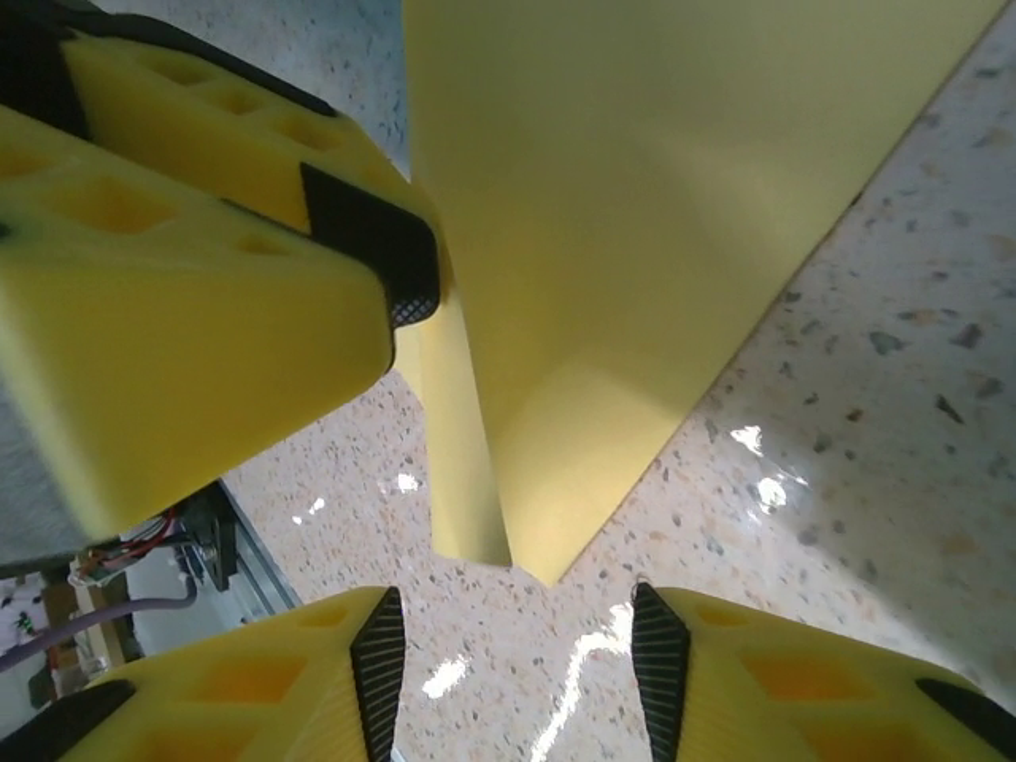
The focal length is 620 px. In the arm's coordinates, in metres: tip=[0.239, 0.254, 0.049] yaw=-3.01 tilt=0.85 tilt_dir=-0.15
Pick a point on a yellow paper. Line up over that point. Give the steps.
Yellow paper: pixel (632, 167)
Spot straight below the gripper: (681, 526)
Error right in the image: about -0.013 m
Error up in the image: about 0.067 m
Image right, in the arm's axes = (cos(yaw), sin(yaw)) = (cos(-3.01), sin(-3.01)) = (-0.991, -0.131)
Image up, in the arm's axes = (-sin(yaw), cos(yaw)) = (0.131, -0.991)
Move = error right * image right + error up * image up = -0.013 * (-0.991, -0.131) + 0.067 * (0.131, -0.991) = (0.022, -0.065) m
New position = tip + move = (0.239, 0.254) + (0.022, -0.065) = (0.261, 0.189) m
Distance to move = sqrt(0.022^2 + (-0.065)^2) = 0.069 m
Already lined up (within 0.02 m)? 0.069 >= 0.02, so no
